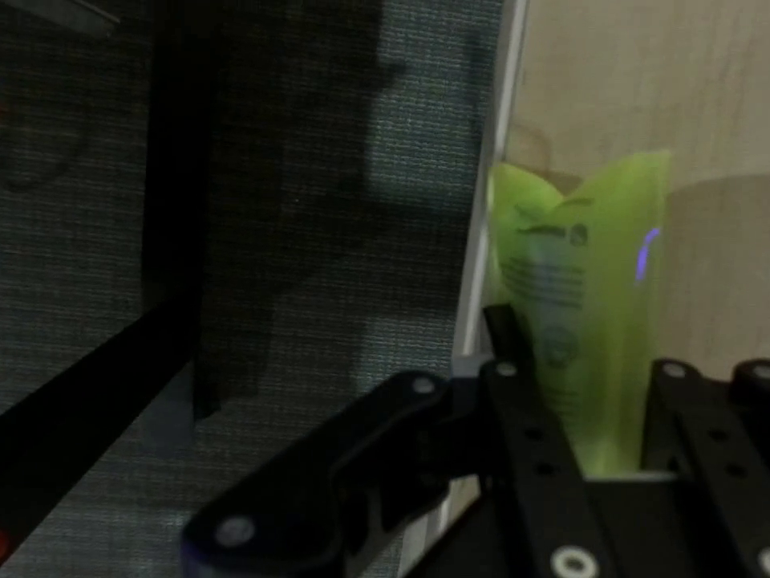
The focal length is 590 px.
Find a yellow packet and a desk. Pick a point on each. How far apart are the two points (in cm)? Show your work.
Yellow packet: pixel (593, 306), depth ≈ 13.0 cm
Desk: pixel (717, 95), depth ≈ 16.7 cm
Offset across the image ≈ 7.4 cm
Depth offset = 16.7 - 13.0 = 3.7 cm
Distance = √(offset across the image² + depth offset²) = √(7.4² + 3.7²) = 8.3 cm
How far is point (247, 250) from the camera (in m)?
0.957
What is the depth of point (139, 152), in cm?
90.4
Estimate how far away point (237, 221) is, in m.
0.947
